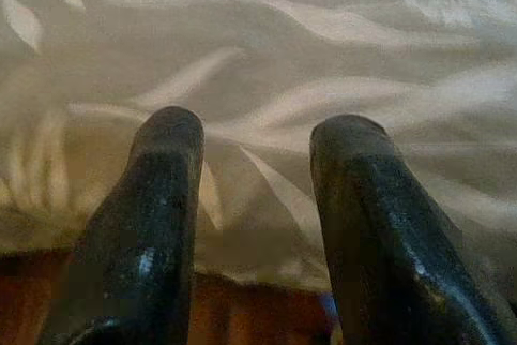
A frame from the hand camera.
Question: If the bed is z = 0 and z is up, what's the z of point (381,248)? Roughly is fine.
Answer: 5 inches

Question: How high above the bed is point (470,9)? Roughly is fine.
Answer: 0 inches

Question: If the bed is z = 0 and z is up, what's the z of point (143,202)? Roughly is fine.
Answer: 5 inches

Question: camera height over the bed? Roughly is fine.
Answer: 8 inches

